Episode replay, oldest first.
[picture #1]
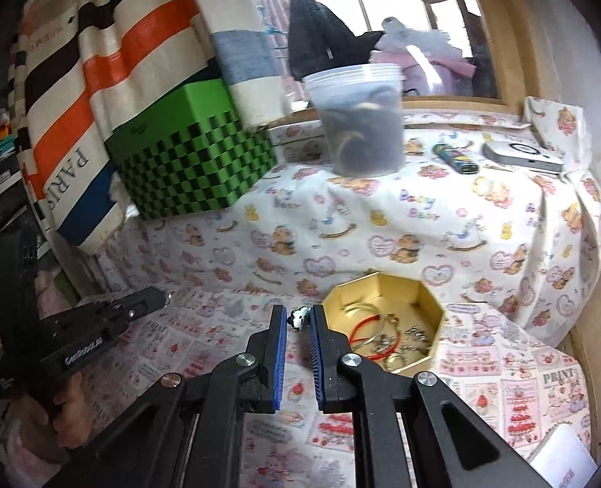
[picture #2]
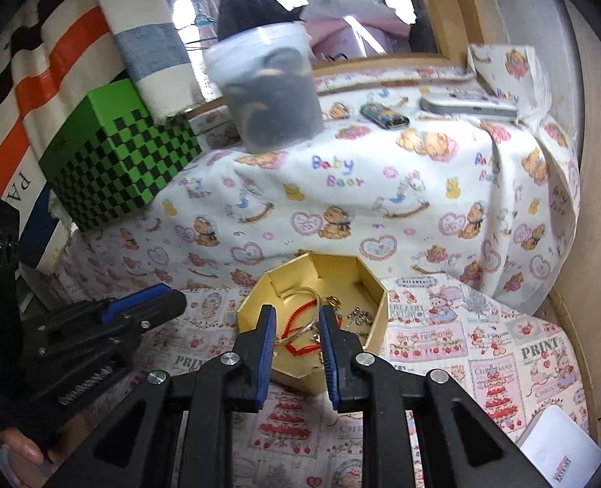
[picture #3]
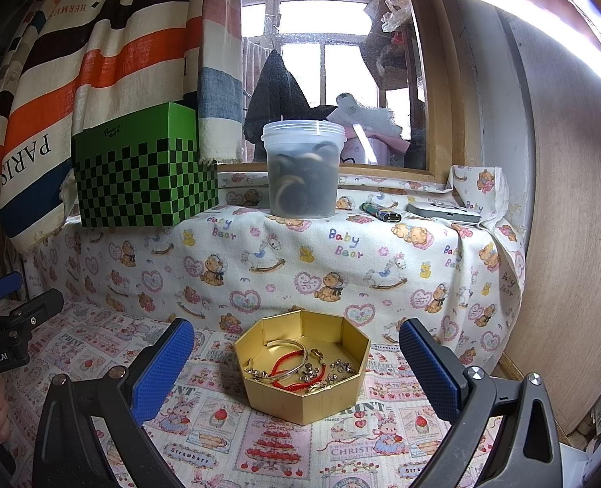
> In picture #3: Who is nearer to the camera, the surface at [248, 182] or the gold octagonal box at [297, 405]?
the gold octagonal box at [297, 405]
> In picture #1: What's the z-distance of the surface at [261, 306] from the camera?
~314mm
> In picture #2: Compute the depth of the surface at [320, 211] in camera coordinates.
~210mm
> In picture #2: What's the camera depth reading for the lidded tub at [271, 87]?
~162mm
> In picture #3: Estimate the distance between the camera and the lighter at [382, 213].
~266mm
